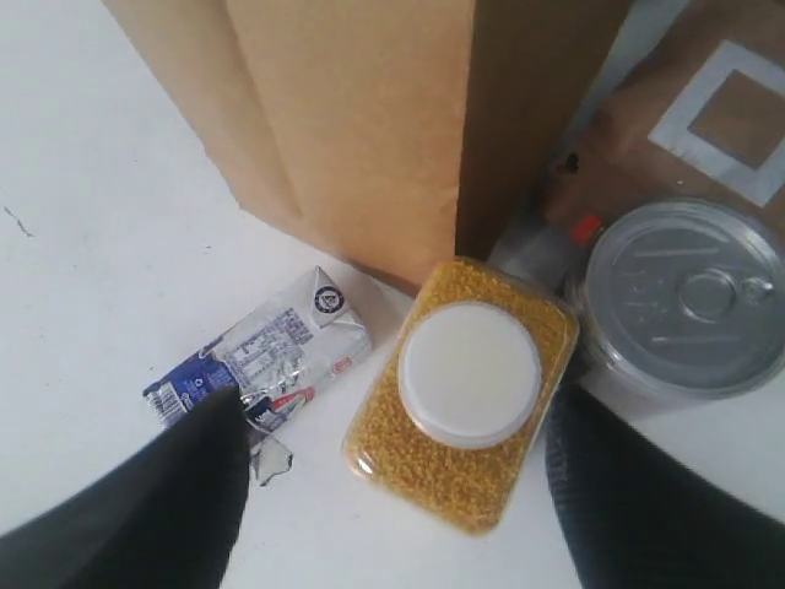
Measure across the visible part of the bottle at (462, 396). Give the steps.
True size ~ 8.2 cm
Endpoints: (411, 500), (520, 282)
Apparent size = sqrt((520 - 411)**2 + (500 - 282)**2) = 244 px
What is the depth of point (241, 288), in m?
0.354
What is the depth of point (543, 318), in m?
0.207
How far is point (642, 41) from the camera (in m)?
0.404
